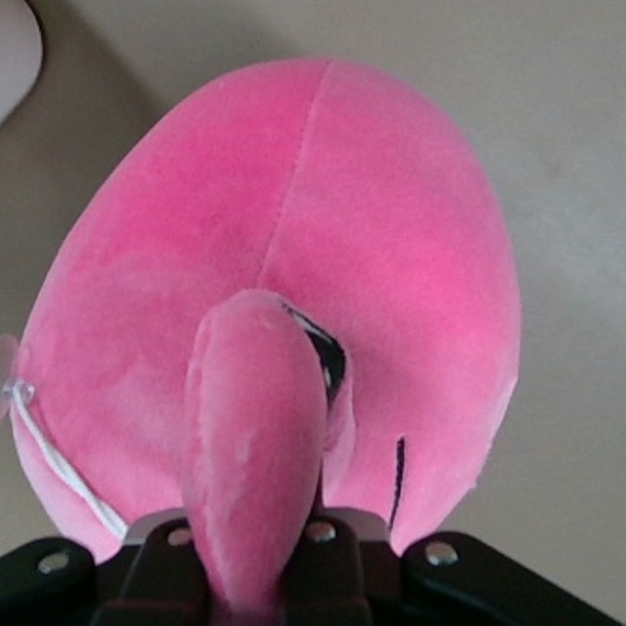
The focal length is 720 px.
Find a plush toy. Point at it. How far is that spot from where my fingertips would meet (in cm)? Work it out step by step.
Where the fingertips would meet: pixel (268, 476), depth ≈ 16.4 cm
Plush toy: pixel (276, 308), depth ≈ 15.3 cm
Forward = object depth - fingertip depth = 15.3 - 16.4 = -1.1 cm
Right of the fingertips ≈ 0.3 cm
Down from the fingertips ≈ -4.0 cm
Total distance = √(forward² + right² + down²) = √((-1.1)² + 0.3² + (-4.0)²) = 4.2 cm
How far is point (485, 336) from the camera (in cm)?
19.0
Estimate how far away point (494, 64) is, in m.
0.449
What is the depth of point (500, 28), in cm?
44.6
